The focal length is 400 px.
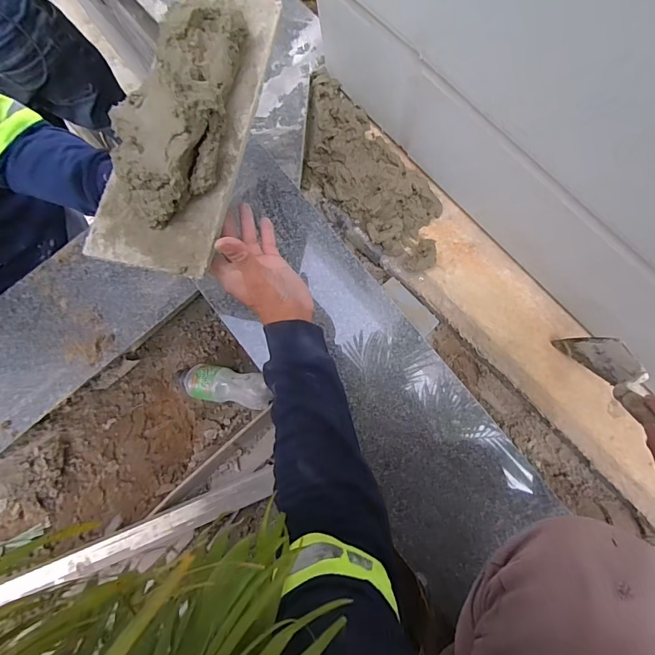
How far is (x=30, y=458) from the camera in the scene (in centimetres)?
73.7

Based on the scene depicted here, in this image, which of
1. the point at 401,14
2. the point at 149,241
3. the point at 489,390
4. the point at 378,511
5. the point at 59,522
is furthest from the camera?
the point at 59,522

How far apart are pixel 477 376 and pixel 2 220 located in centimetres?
88.2

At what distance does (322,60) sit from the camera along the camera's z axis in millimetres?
732

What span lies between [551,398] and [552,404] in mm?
11

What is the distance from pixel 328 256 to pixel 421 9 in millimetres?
328

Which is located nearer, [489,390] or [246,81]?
[246,81]

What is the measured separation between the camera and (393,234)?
2.159 ft

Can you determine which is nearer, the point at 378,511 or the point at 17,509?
the point at 378,511

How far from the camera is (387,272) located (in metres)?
0.69

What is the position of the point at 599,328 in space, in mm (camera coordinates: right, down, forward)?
(427, 1, 582)

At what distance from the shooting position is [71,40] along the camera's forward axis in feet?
3.73

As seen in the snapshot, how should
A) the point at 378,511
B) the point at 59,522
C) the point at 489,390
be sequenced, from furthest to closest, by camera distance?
the point at 59,522 → the point at 489,390 → the point at 378,511

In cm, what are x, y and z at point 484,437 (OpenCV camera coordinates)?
(22.2, 15.4, 53.7)

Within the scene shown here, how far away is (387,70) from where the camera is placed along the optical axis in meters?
0.58

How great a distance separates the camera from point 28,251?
32.65 inches

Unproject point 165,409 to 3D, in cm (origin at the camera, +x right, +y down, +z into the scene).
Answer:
(-29.1, 14.9, 76.5)

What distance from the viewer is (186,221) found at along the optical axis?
43.2cm

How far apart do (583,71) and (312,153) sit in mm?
449

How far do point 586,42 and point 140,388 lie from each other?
82.2 centimetres

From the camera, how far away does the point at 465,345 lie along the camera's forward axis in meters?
0.65

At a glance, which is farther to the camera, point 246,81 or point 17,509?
point 17,509

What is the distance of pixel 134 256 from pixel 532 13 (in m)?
0.49
